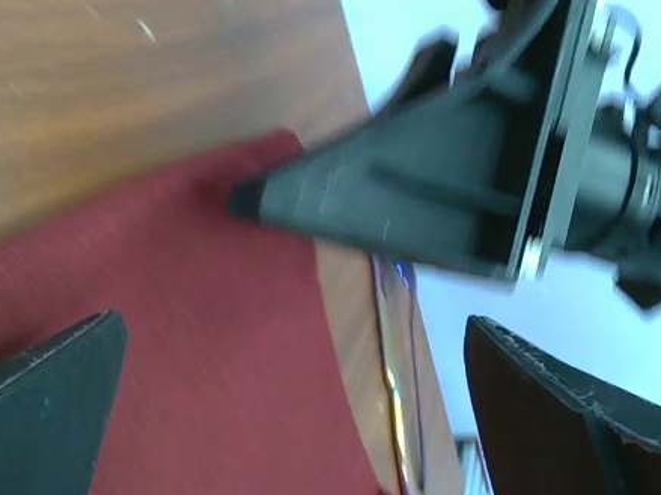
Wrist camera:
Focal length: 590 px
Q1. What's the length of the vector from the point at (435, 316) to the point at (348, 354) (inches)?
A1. They're about 9.9 inches apart.

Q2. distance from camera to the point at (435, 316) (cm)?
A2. Close to 59.9 centimetres.

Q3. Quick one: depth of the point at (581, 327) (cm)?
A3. It's about 56.0 centimetres away.

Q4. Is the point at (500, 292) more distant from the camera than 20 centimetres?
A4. yep

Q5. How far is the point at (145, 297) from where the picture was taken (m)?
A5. That's 0.204 metres.

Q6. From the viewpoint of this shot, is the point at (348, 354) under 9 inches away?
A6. nope

